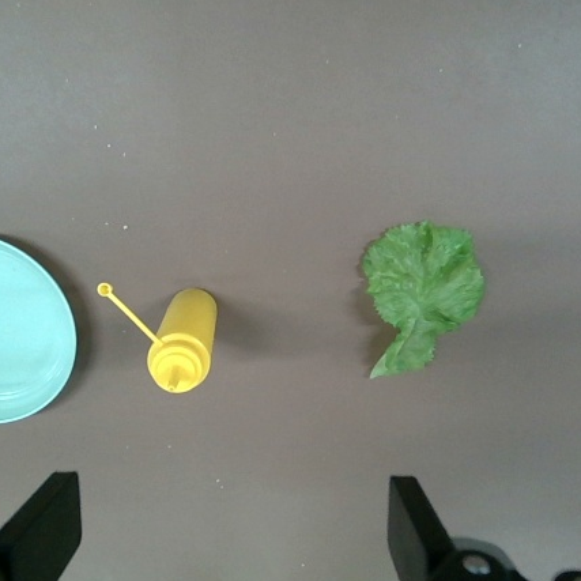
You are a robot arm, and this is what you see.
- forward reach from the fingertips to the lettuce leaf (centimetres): 35.6
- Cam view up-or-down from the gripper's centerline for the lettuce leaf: up
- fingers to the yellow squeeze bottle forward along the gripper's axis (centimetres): 23.2
